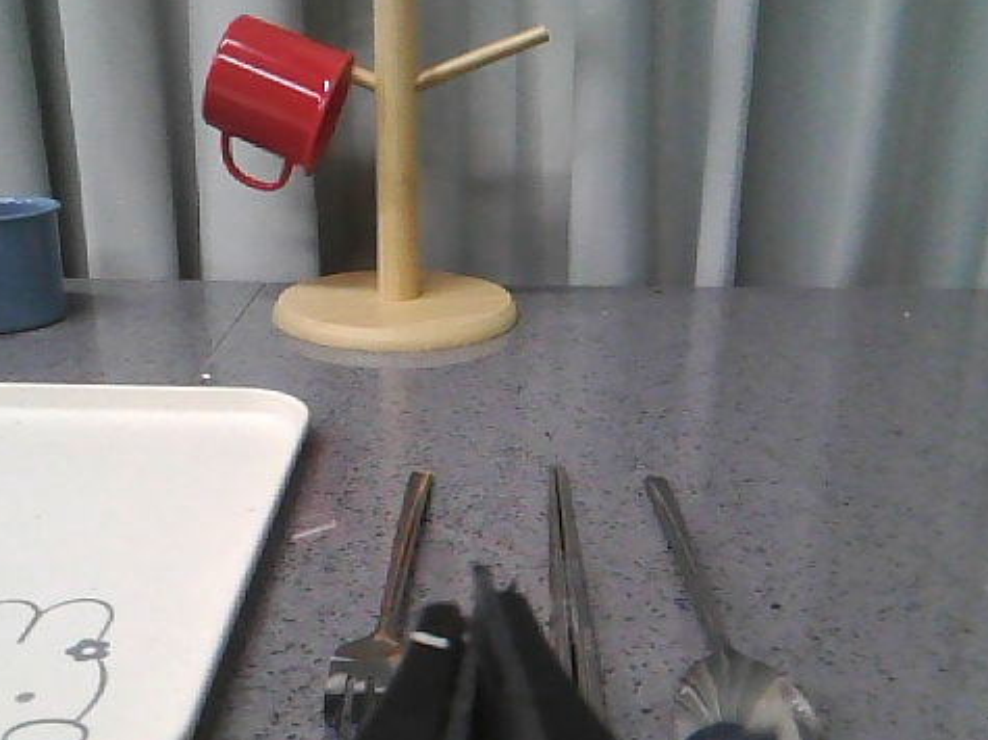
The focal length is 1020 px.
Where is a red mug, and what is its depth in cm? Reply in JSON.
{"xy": [273, 96], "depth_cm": 54.2}
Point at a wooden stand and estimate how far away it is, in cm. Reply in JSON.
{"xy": [398, 192], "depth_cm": 61.4}
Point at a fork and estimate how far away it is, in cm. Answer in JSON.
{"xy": [369, 657], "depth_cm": 27.9}
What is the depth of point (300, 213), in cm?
69.9
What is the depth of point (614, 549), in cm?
35.8
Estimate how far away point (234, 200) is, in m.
0.690
